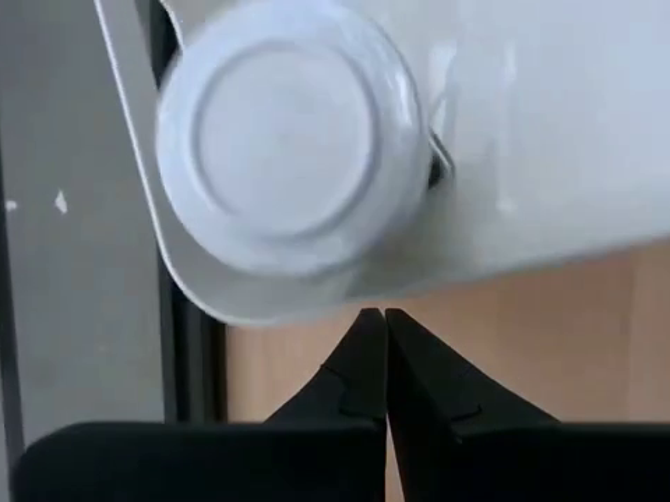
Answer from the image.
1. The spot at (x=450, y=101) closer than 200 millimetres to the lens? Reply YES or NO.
YES.
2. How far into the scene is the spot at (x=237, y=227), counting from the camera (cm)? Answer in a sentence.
The range from the camera to the spot at (x=237, y=227) is 7.3 centimetres.
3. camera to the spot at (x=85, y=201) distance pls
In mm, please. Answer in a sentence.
In camera coordinates, the spot at (x=85, y=201) has a depth of 208 millimetres.
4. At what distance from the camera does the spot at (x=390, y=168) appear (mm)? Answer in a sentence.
The depth of the spot at (x=390, y=168) is 72 millimetres.
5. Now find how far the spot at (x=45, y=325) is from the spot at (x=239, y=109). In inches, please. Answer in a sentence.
A straight line from the spot at (x=239, y=109) to the spot at (x=45, y=325) would be 8.0 inches long.
